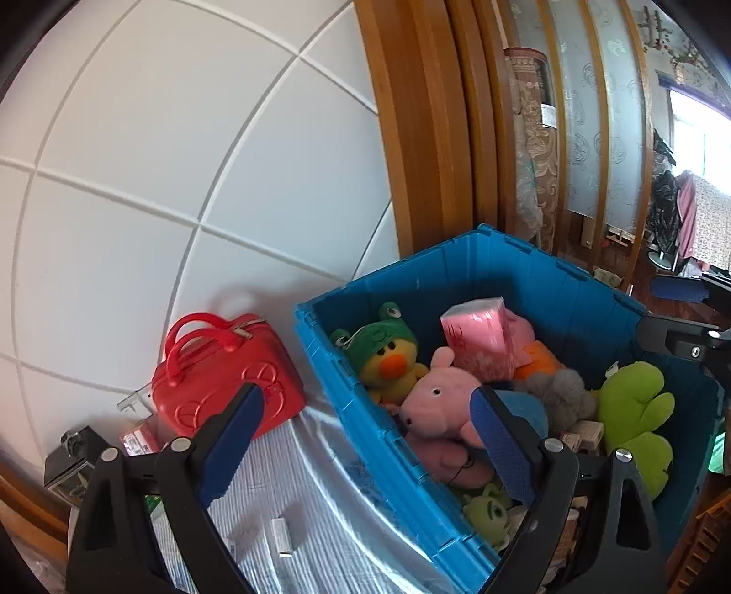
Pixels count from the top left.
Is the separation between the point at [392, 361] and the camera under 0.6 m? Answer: Yes.
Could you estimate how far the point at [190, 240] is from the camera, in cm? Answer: Roughly 46.1 cm.
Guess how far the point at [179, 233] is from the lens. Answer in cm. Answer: Roughly 44.1 cm.
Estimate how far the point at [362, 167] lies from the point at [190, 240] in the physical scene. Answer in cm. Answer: Roughly 42.5 cm.
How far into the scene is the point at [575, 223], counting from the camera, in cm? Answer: Roughly 216.8 cm.
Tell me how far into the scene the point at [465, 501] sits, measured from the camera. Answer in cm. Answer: Roughly 24.9 cm.
